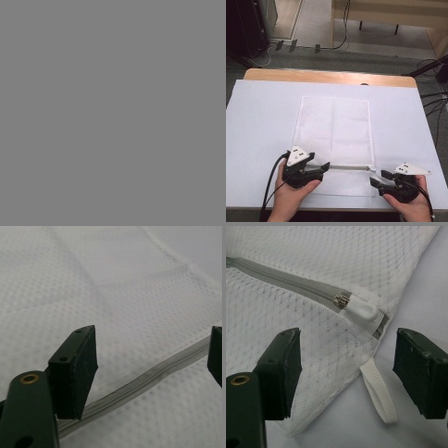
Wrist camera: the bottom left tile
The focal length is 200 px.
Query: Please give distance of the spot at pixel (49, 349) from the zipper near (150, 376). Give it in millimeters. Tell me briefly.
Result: Straight line: 86 millimeters.
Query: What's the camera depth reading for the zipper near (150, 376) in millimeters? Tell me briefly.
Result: Roughly 169 millimeters from the viewpoint.
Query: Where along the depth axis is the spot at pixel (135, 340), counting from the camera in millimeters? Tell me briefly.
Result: Looks like 188 millimeters.
